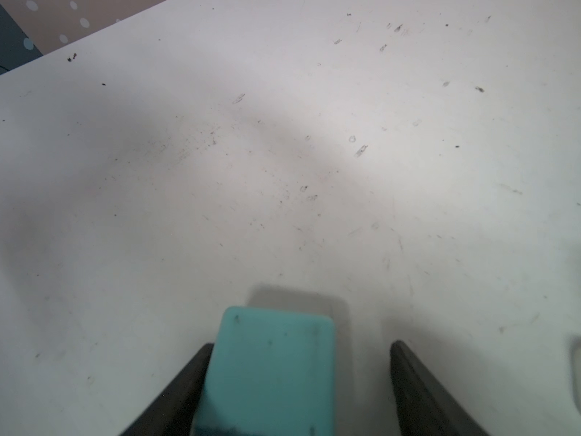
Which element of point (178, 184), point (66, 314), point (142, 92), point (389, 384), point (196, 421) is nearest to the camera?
point (196, 421)

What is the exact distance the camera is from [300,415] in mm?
70

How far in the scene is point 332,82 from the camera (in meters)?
0.186

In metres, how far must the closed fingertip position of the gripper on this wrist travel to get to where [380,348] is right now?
0.033

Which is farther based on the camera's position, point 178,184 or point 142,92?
point 142,92

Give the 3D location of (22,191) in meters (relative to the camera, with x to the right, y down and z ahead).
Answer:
(-0.158, -0.015, 0.153)

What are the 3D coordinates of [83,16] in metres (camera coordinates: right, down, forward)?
(-0.238, -0.218, 0.292)

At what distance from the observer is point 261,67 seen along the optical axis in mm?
201

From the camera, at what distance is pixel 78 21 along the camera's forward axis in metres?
0.292

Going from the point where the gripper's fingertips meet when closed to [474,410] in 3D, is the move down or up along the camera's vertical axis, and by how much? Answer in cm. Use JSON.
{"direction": "down", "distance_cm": 1.7}

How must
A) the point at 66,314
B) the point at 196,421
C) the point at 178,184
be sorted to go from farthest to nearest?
1. the point at 178,184
2. the point at 66,314
3. the point at 196,421

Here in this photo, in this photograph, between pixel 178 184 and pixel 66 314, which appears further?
pixel 178 184

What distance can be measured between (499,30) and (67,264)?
1.182 feet

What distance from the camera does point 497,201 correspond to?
12.7 centimetres

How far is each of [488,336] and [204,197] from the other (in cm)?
14.9

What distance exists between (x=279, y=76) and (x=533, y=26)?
241 mm

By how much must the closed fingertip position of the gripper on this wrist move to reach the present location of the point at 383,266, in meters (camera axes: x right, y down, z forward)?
(0.040, -0.027, 0.020)

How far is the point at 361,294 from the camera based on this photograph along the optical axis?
0.361 feet

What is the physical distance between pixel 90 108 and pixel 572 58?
0.379m

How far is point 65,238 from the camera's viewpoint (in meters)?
0.136

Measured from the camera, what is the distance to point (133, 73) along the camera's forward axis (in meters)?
0.207

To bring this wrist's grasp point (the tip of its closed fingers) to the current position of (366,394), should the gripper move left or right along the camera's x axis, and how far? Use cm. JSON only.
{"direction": "right", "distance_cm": 2.5}

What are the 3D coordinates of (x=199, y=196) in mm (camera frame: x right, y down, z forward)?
(-52, -12, 143)

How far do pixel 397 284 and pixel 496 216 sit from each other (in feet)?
0.222

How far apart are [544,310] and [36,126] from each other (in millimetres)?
315

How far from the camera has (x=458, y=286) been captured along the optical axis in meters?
0.108

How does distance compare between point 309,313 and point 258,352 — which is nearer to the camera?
point 258,352
